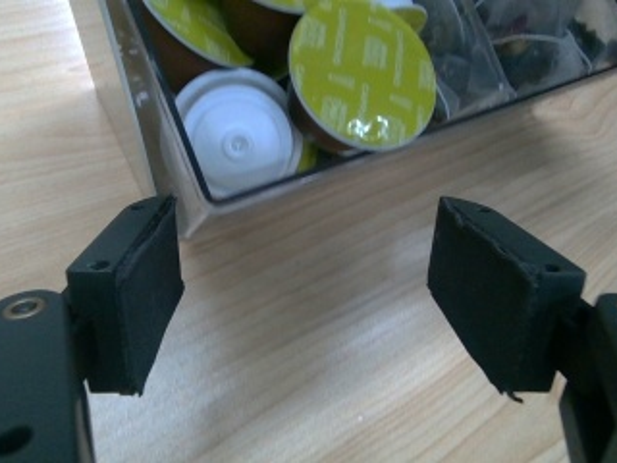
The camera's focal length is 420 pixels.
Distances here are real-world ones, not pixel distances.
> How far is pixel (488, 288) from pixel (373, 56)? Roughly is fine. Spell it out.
eighty-eight millimetres
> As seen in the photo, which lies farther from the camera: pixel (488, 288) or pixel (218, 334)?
pixel (218, 334)
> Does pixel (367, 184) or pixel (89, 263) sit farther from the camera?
pixel (367, 184)
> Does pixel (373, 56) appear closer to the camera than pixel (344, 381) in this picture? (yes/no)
yes
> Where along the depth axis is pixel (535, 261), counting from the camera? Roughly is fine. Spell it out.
seventy-five millimetres
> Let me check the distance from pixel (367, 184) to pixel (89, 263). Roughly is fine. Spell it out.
one hundred eighty-two millimetres
